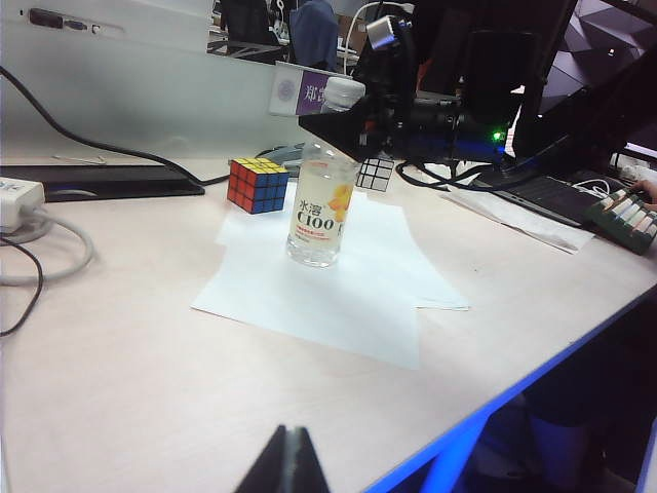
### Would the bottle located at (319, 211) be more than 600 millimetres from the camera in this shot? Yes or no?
no

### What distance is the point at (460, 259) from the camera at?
about 657 millimetres

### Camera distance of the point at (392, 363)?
about 407 millimetres

